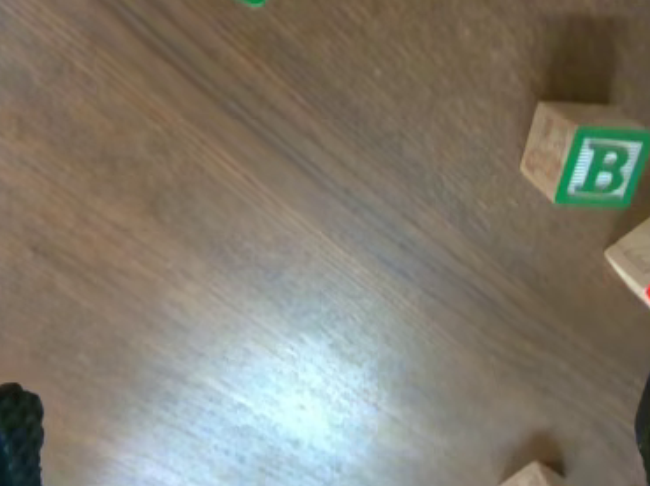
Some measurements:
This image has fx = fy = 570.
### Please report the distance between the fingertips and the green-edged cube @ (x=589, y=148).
14.9 cm

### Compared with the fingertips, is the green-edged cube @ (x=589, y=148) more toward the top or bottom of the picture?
top

